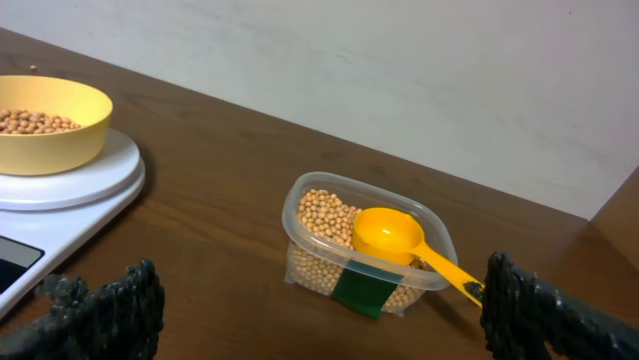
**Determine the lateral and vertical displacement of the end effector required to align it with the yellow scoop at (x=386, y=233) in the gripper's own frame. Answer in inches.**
2.6 to the right; 4.1 down

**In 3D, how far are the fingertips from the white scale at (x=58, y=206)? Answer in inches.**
10.7

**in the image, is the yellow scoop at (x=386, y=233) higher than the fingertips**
yes

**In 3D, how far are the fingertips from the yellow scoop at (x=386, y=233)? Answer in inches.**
8.9

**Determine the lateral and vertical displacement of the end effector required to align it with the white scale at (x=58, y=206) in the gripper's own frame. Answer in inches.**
8.4 to the left; 2.3 down

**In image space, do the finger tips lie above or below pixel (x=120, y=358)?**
above

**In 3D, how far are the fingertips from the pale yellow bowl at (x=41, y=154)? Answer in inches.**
10.5

